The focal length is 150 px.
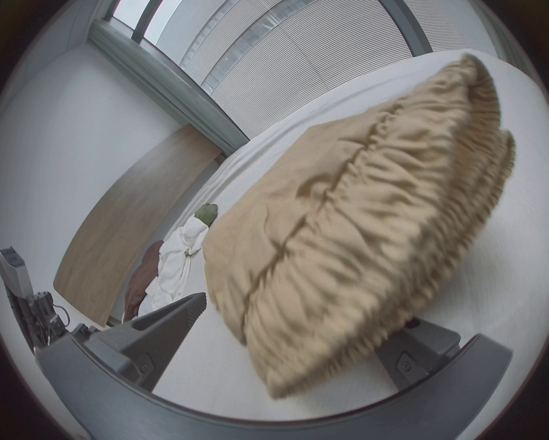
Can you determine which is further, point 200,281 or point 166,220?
point 166,220

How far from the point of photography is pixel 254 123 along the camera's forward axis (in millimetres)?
1021

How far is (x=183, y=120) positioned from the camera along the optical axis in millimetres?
977

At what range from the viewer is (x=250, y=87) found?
813 millimetres

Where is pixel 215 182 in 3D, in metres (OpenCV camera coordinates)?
(-0.301, -0.195, 0.722)

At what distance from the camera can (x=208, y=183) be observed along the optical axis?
0.93m

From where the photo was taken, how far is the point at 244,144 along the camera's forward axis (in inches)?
43.33

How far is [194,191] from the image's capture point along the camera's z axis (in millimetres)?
1027

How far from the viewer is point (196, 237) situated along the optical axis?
315mm

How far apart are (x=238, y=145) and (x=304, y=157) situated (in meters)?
1.14

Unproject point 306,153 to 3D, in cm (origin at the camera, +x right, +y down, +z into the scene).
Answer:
(3.8, -7.8, 16.1)

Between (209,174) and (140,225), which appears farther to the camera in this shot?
(209,174)

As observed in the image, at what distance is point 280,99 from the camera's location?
83.4 cm

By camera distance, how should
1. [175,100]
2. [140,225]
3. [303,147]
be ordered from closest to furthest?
[303,147] → [140,225] → [175,100]

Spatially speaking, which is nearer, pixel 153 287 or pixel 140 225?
pixel 153 287

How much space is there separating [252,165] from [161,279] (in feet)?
1.23

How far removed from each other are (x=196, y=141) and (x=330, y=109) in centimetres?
111.6

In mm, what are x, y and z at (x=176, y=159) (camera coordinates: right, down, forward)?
(-701, -441, 904)

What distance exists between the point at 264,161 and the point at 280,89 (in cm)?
83.3

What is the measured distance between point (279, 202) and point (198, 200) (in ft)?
2.52

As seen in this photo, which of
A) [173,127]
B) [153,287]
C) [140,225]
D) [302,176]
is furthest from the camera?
[173,127]

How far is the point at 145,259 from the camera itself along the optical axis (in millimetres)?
421

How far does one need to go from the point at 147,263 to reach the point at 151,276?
0.300 ft
